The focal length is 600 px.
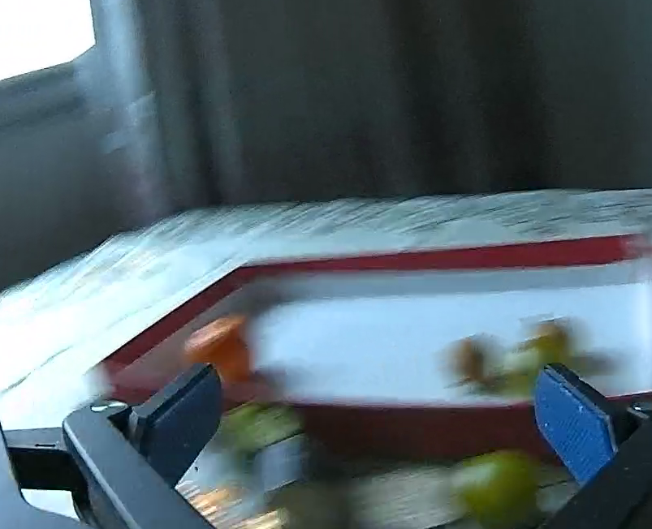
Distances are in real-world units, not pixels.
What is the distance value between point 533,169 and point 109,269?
3.345 ft

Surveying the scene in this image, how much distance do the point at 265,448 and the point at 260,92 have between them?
2.586ft

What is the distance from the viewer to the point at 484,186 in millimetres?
1297

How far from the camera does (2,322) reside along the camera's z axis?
1.881 feet

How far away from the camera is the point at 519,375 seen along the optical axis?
27.3 cm

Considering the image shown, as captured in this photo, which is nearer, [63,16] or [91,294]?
[91,294]

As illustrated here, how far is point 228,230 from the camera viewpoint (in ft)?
2.375

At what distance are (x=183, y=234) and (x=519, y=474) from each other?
2.048ft

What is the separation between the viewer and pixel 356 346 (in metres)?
0.384

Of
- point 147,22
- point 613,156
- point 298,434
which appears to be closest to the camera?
point 298,434

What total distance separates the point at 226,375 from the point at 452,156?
1007 mm

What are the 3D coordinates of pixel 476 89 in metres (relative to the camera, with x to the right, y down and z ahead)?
(0.318, -0.374, 1.235)

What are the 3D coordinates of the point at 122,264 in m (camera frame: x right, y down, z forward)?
(-0.240, 0.001, 0.688)

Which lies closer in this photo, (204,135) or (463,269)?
(463,269)

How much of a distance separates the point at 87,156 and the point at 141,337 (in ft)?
2.433

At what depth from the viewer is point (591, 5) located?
3.497 feet

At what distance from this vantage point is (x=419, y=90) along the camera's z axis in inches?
46.49

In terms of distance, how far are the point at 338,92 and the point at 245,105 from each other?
18.3cm

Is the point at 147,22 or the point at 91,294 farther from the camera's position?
the point at 147,22

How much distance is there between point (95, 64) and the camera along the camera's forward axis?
0.953 metres

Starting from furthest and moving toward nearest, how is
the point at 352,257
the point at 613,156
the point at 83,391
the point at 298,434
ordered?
the point at 613,156 → the point at 352,257 → the point at 83,391 → the point at 298,434

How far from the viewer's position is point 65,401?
15.32 inches

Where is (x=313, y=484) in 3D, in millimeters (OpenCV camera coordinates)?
(-6, 88, 233)
